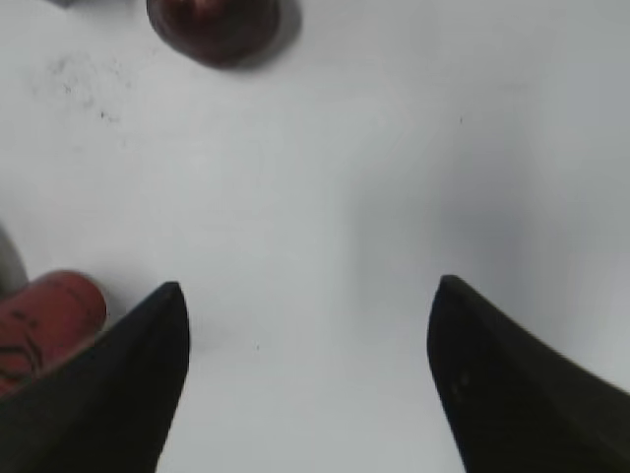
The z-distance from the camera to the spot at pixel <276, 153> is 32 cm.
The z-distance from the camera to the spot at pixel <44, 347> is 26 cm.
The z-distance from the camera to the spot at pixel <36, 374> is 25 cm.
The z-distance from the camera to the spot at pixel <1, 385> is 23 cm.
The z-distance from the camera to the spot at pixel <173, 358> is 11 cm.
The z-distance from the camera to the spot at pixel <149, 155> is 31 cm.
